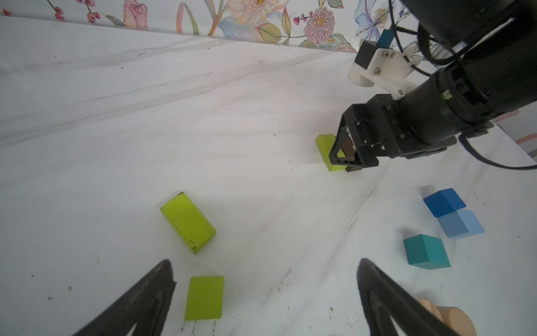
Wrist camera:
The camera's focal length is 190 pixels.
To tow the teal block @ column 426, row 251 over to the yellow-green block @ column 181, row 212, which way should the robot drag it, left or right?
left
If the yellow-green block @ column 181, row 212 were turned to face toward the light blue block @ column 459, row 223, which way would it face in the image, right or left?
right
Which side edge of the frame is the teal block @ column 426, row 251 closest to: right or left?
right
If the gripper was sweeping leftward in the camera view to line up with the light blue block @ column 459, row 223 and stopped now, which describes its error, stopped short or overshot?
overshot
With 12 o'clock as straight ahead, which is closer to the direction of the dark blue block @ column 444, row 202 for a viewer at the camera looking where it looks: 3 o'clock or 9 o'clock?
3 o'clock
